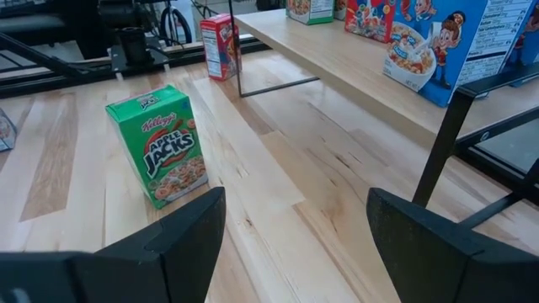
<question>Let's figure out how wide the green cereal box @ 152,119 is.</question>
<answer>74 mm</answer>
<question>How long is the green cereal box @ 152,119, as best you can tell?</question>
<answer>125 mm</answer>
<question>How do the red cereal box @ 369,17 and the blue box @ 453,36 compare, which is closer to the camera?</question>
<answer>the blue box</answer>
